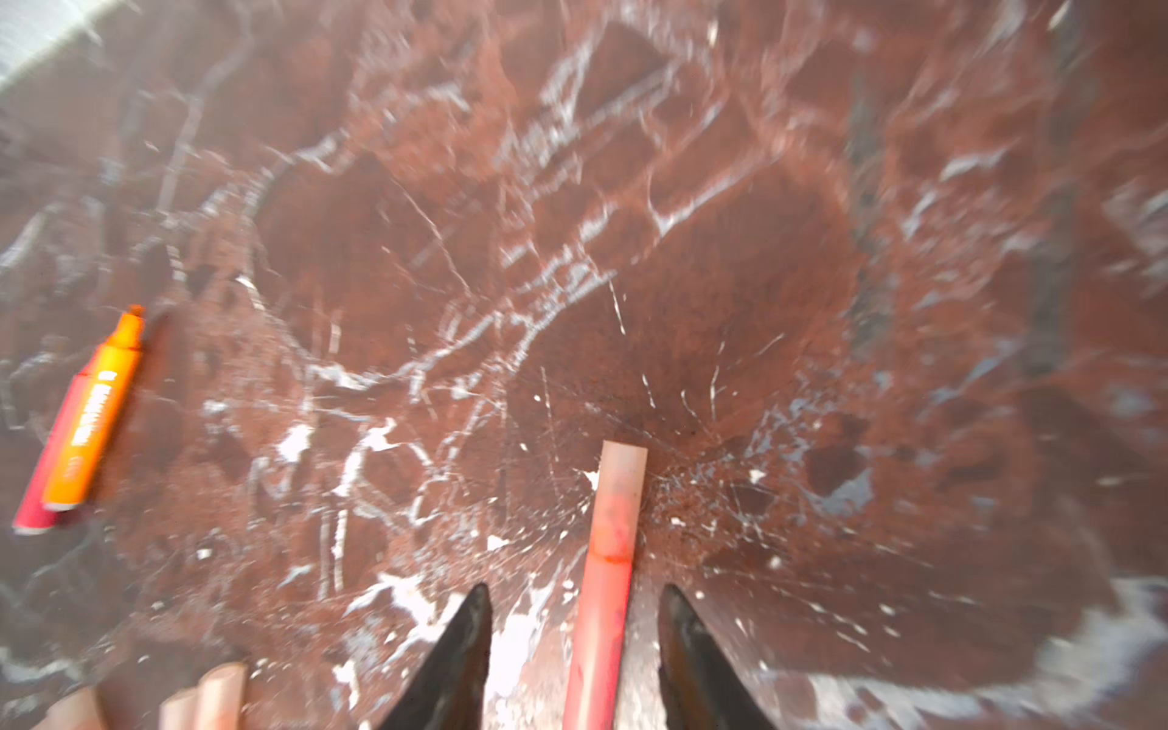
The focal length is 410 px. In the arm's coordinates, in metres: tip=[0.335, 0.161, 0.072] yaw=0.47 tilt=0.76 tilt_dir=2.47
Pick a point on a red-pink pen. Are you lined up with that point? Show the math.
Red-pink pen: at (598, 637)
Where the gripper would land if lowered straight down: (611, 562)
Gap right in the picture ≈ -0.006 m
Gap up in the picture ≈ -0.022 m
Picture right, in the arm's axes = (cos(yaw), sin(yaw)) = (cos(0.47), sin(0.47)) = (0.892, 0.453)
Picture up, in the arm's axes = (-sin(yaw), cos(yaw)) = (-0.453, 0.892)
Move = gap right · picture right + gap up · picture up = -0.006 · (0.892, 0.453) + (-0.022) · (-0.453, 0.892) = (0.005, -0.022) m
New position = tip + move = (0.335, 0.161) + (0.005, -0.022) = (0.340, 0.139) m
Distance to move = √(0.005² + (-0.022)²) = 0.023 m
Lined up (within 0.02 m)? 0.023 ≥ 0.02, so no
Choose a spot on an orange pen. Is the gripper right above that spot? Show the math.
Orange pen: at (115, 358)
Where the gripper would land if lowered straight down: (611, 562)
Gap right in the picture ≈ -0.306 m
Gap up in the picture ≈ 0.088 m
Picture right, in the arm's axes = (cos(yaw), sin(yaw)) = (cos(0.47), sin(0.47)) = (0.892, 0.453)
Picture up, in the arm's axes = (-sin(yaw), cos(yaw)) = (-0.453, 0.892)
Move = gap right · picture right + gap up · picture up = -0.306 · (0.892, 0.453) + 0.088 · (-0.453, 0.892) = (-0.313, -0.060) m
New position = tip + move = (0.335, 0.161) + (-0.313, -0.060) = (0.022, 0.101) m
Distance to move = √((-0.313)² + (-0.060)²) = 0.319 m
Lined up (within 0.02 m)? 0.319 ≥ 0.02, so no
